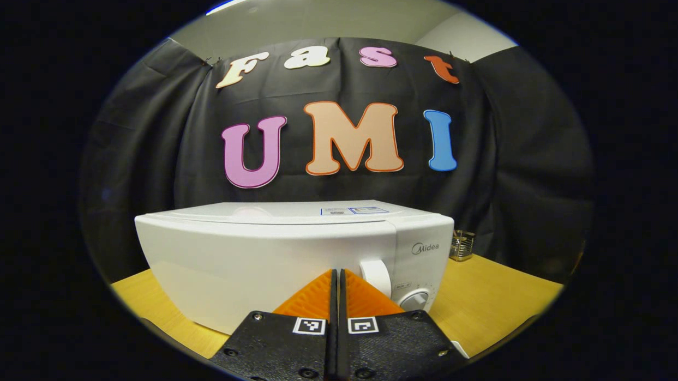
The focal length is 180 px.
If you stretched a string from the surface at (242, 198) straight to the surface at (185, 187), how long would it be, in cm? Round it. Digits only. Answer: 33
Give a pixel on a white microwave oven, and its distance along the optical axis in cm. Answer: (271, 250), 13 centimetres
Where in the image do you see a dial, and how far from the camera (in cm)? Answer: (415, 300), 14 centimetres
